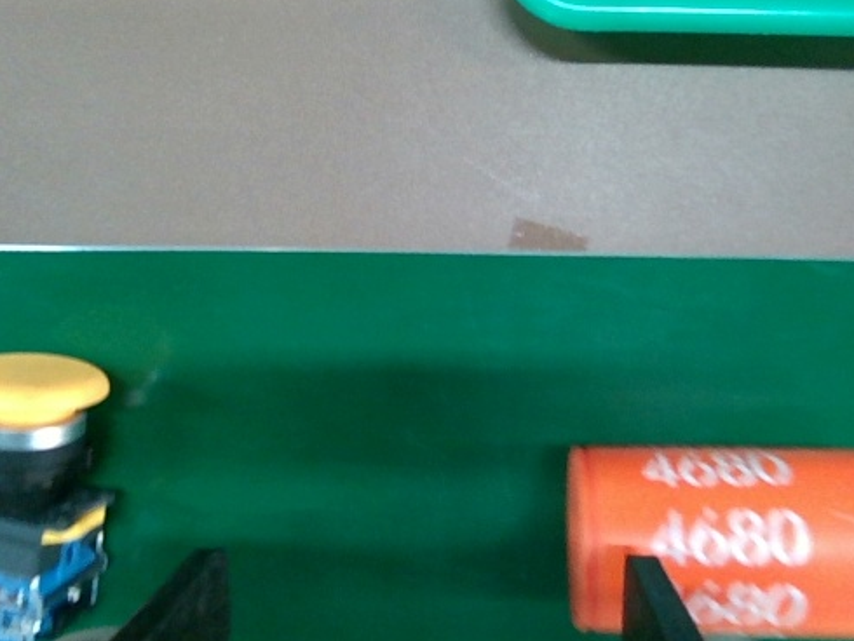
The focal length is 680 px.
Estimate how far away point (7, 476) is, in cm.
18.1
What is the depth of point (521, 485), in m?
0.19
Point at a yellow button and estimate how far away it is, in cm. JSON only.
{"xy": [21, 391], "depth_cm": 18.1}
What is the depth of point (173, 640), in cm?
12.2
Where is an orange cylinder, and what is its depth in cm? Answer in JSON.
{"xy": [795, 544], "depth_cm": 15.5}
